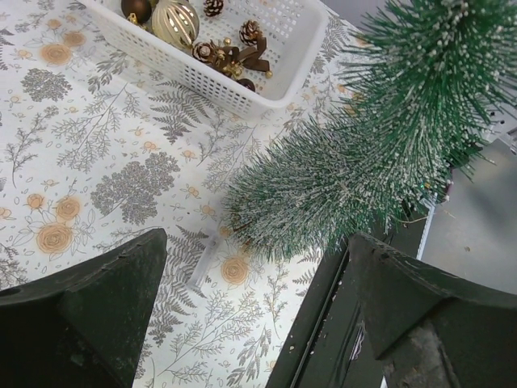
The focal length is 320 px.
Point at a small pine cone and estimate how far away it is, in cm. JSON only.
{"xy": [250, 32], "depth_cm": 56.7}
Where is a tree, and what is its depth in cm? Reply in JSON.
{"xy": [439, 62], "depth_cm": 11.0}
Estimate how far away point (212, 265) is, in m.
0.446
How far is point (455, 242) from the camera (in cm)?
60.6
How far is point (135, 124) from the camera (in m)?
0.481
